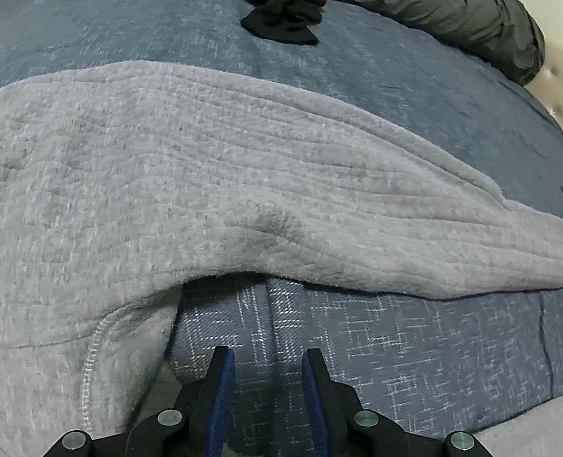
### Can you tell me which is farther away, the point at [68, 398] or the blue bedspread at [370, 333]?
blue bedspread at [370, 333]

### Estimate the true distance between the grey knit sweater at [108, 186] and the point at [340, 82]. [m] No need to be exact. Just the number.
0.29

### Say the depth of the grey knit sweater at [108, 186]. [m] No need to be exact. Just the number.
0.15

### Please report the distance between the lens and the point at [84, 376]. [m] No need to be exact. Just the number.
0.10

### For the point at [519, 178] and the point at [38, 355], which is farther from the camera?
point at [519, 178]

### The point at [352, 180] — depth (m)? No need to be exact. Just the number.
0.22

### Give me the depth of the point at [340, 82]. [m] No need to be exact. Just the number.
0.34

